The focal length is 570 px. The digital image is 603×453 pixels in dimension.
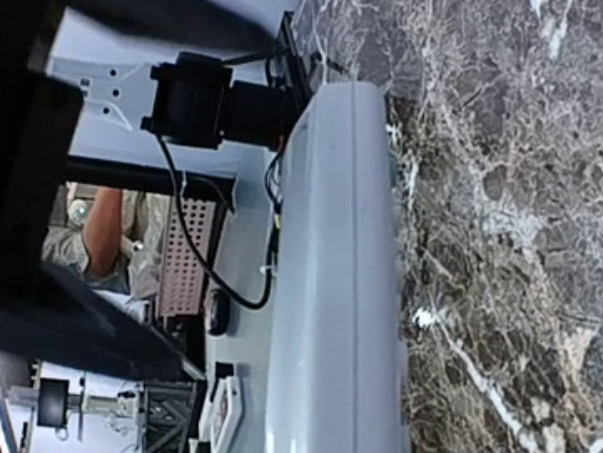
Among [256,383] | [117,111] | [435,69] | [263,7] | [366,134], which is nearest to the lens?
[366,134]

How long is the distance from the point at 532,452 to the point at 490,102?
149mm

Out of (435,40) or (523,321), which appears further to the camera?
(435,40)

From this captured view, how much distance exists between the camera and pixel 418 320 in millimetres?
280

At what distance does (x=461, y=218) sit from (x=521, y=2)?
102 millimetres

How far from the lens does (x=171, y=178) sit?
2.694 ft

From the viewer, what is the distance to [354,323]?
0.268ft

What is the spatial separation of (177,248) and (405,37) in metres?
0.735

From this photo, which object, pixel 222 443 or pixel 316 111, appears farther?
pixel 222 443

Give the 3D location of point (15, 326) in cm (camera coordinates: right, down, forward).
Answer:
(-5.6, 1.9, 10.2)

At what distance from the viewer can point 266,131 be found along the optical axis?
22.06 inches

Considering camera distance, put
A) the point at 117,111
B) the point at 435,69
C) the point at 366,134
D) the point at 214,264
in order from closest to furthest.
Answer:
the point at 366,134, the point at 435,69, the point at 117,111, the point at 214,264

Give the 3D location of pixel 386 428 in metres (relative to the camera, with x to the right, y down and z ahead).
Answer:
(0.011, 0.027, 0.074)

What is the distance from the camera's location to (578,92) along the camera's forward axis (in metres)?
0.186

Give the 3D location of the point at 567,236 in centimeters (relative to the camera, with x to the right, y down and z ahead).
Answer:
(9.3, 0.3, 18.5)

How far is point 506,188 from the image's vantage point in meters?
0.224

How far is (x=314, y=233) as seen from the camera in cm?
9.1

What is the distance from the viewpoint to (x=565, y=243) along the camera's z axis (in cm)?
18.6

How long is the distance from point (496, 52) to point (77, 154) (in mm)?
709

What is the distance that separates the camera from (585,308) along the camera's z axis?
0.561 feet

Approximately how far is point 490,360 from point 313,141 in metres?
0.154

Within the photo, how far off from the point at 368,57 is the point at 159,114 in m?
0.209

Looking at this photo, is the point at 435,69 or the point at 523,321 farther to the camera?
the point at 435,69
